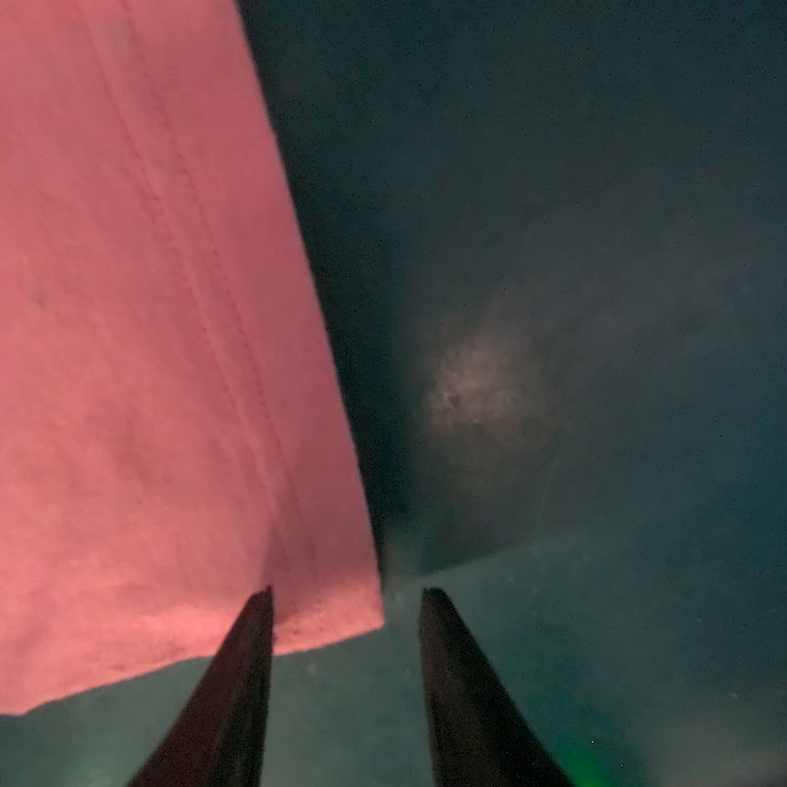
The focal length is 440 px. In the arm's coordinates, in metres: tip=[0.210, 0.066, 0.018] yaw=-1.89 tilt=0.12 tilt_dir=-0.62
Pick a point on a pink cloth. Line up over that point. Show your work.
Pink cloth: at (28, 438)
Where the gripper would land: (332, 585)
Error right in the picture: about -0.059 m
Error up in the picture: about 0.038 m
Picture right, in the arm's axes = (cos(yaw), sin(yaw)) = (cos(-1.89), sin(-1.89)) = (-0.314, -0.949)
Picture up, in the arm's axes = (-sin(yaw), cos(yaw)) = (0.949, -0.314)
Move = error right * picture right + error up * picture up = -0.059 * (-0.314, -0.949) + 0.038 * (0.949, -0.314) = (0.055, 0.044) m
New position = tip + move = (0.210, 0.066) + (0.055, 0.044) = (0.265, 0.110) m
Length of the move = sqrt(0.055^2 + 0.044^2) = 0.070 m
Lined up before moving (within 0.02 m)? 0.070 >= 0.02, so no
